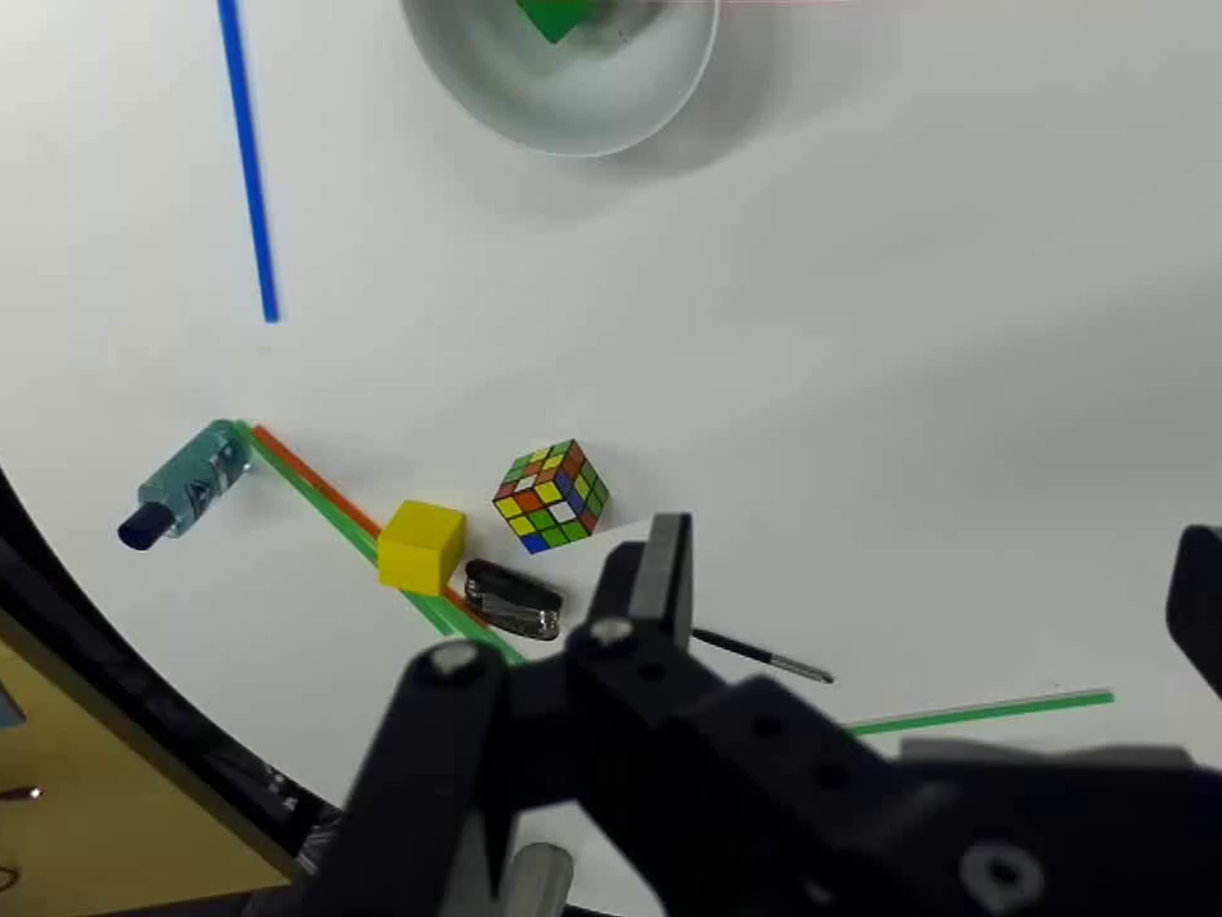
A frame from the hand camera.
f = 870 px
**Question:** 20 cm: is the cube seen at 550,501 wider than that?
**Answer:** no

